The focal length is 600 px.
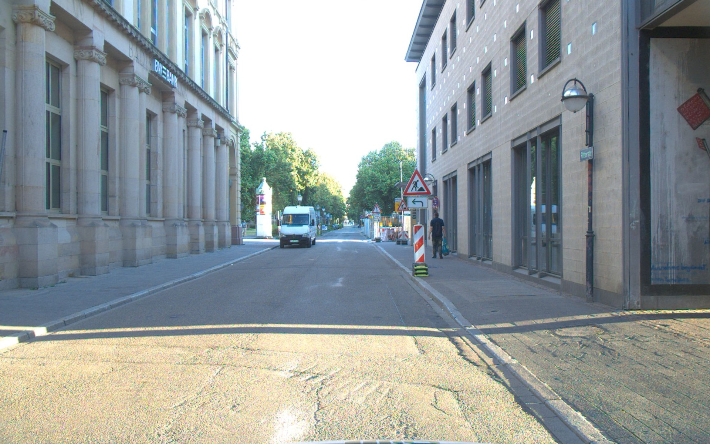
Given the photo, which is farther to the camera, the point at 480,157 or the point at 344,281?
the point at 480,157

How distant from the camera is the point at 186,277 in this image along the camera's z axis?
56.6 ft

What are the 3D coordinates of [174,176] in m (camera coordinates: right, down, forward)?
(-7.43, -1.59, 23.86)

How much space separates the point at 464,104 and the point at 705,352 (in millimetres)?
17105

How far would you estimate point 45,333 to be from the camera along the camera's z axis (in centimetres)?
891

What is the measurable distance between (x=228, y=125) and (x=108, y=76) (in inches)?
606

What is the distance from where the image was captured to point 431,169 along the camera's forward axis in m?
32.2

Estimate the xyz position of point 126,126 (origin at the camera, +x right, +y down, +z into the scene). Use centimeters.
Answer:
(-757, -282, 1926)

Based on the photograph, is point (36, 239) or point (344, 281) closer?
point (36, 239)

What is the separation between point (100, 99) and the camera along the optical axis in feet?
54.8

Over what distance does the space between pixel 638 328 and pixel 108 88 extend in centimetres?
1647

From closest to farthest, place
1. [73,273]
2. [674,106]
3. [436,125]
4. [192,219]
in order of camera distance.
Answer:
[674,106] → [73,273] → [192,219] → [436,125]

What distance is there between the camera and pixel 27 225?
1317 centimetres

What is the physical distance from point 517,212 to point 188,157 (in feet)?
55.4

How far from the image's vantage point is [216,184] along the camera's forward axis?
32.9 m

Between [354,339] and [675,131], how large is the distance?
5.90 meters

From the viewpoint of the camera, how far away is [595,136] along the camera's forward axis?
10427mm

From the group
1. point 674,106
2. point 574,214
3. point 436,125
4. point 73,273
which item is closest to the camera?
point 674,106

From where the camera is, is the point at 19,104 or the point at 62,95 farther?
the point at 62,95

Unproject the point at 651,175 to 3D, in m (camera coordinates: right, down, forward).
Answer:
(4.52, -0.64, 9.29)

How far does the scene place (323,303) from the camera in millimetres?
11443

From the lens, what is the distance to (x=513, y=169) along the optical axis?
15904mm

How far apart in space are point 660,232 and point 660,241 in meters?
0.14
